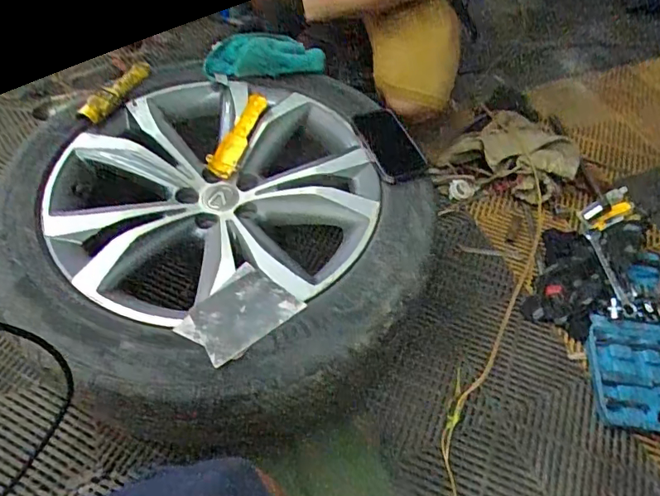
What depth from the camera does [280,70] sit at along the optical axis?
0.961m

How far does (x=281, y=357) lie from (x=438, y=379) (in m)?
0.362

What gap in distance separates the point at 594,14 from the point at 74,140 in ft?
4.349

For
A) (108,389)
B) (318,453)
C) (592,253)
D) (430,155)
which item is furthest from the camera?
(430,155)

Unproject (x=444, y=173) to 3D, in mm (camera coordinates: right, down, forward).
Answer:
(280, -182, 1252)

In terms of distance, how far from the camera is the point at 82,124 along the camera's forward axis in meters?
0.886

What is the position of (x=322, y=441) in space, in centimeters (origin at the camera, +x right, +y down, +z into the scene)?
(-1.1, 28.3, 74.8)

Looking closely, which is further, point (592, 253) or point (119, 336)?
point (592, 253)

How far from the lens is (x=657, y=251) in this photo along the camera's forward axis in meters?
1.088

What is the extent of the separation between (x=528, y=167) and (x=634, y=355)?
1.484 ft

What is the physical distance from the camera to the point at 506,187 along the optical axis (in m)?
1.175

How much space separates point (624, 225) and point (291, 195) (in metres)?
0.762

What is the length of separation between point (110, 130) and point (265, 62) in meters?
0.308

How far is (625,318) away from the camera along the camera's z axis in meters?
0.975

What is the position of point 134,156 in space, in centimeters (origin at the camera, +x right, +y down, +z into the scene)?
(-33.6, -15.7, 87.8)

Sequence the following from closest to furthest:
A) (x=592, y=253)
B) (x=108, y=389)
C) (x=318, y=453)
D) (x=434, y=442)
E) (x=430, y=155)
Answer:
(x=108, y=389) < (x=318, y=453) < (x=434, y=442) < (x=592, y=253) < (x=430, y=155)

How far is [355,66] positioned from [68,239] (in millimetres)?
684

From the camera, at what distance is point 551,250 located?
3.606 ft

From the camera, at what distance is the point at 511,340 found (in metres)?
0.978

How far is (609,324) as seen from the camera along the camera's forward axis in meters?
0.972

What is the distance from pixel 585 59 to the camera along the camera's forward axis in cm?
151.8

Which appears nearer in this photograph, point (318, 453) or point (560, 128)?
point (318, 453)

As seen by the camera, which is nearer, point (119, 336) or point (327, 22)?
point (119, 336)
